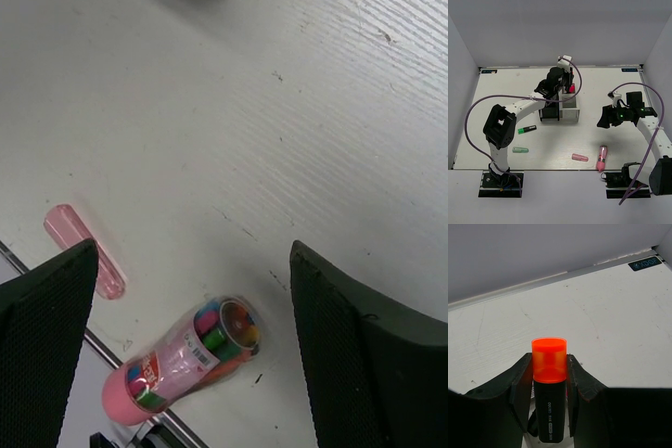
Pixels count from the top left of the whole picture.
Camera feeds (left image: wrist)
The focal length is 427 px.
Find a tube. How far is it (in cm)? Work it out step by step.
Position in the image: (184, 361)
Edge pixels: (163, 338), (199, 388)
Span in the image = √((199 − 163)² + (388 − 338)²) = 62 px
True span ≈ 3.8 cm
Depth = focal length × true span ÷ span in the image = 427 × 3.8 ÷ 62 = 26.2 cm
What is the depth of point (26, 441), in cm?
9.3
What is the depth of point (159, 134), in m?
0.293
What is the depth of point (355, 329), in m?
0.082
